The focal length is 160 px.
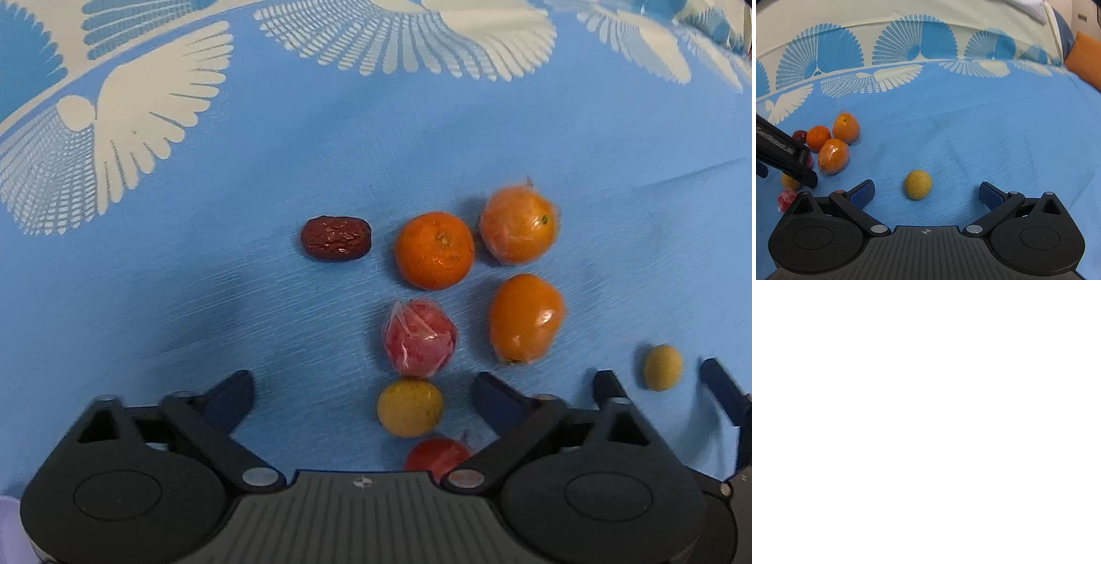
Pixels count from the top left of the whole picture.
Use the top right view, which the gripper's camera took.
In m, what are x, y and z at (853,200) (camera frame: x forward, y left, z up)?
(0.093, 0.048, -0.037)

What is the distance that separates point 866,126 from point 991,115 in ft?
0.621

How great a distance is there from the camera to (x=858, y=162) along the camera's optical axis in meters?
0.170

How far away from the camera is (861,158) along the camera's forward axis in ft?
0.572

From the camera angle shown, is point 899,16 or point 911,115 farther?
point 899,16

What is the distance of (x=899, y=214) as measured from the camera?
5.07 inches

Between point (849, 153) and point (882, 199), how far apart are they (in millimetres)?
71

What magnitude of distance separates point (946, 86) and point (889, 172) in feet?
0.722

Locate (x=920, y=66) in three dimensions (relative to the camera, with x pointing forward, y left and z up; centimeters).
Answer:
(39.2, 1.8, 20.6)

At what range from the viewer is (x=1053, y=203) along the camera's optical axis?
2.59 inches

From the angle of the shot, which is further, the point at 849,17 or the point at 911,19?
the point at 911,19

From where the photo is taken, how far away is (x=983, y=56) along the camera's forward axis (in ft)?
1.679

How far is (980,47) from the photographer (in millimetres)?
482

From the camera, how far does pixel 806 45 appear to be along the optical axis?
28.1cm

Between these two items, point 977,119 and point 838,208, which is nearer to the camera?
point 838,208

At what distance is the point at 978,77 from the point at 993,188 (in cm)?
32.5

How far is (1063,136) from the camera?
207 mm
